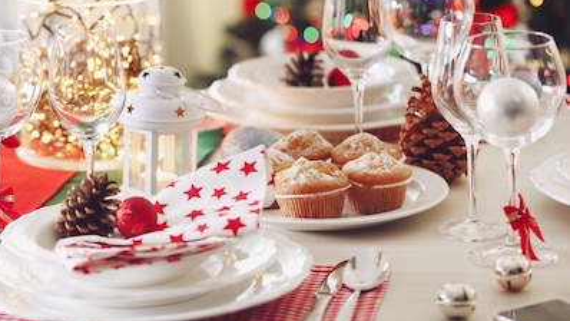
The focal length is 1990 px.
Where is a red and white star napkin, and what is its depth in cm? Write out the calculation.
Position in the image: (184, 217)
Edges: (72, 270), (267, 178)
Size in pixels = √((267 - 72)² + (270 - 178)²) = 216 px
Physical size ≈ 18.5 cm
Depth = focal length × physical size / size in pixels = 1990 × 18.5 / 216 = 170.4 cm
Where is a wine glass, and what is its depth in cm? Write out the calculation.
Position in the image: (510, 108)
Edges: (510, 30), (510, 254)
Size in pixels = 254 - 30 = 224 px
Physical size ≈ 19.4 cm
Depth = focal length × physical size / size in pixels = 1990 × 19.4 / 224 = 172.3 cm
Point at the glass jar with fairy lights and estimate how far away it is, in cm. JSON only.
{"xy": [88, 12], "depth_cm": 215.4}
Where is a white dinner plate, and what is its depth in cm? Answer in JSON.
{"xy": [158, 314], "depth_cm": 162.3}
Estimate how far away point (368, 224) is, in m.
1.849
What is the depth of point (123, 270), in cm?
163.4
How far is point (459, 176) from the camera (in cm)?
202.2
